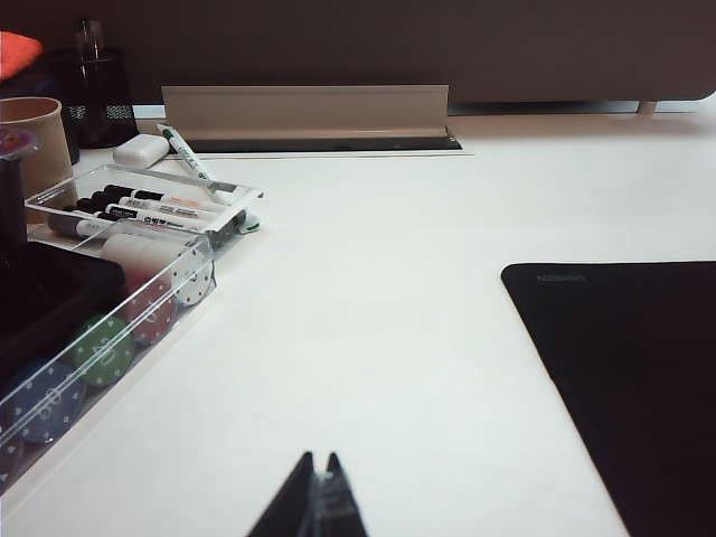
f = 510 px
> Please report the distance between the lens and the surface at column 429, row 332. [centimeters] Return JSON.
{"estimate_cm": 33.3}
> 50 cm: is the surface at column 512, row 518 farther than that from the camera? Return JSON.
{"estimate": false}
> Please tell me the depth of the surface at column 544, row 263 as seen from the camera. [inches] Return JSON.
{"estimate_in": 15.7}
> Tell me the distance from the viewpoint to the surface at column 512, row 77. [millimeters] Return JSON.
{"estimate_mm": 698}
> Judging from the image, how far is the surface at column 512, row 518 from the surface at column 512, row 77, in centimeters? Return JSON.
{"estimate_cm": 61.6}
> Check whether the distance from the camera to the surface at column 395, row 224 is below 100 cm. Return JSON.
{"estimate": true}
